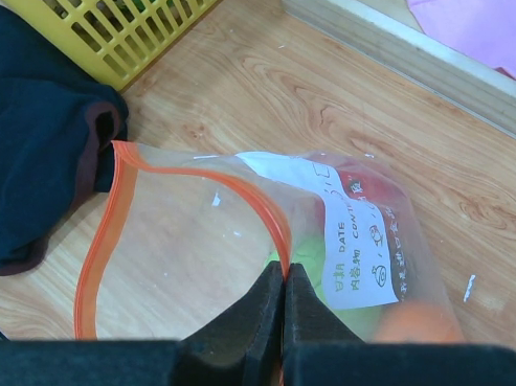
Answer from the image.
Is it a move to the right to line the TCP up with the yellow basket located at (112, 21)? Yes or no?
no
The yellow basket: how far in front of the fingers, along the direction the hand points? Report lengths in cm. Just the number.
31.4
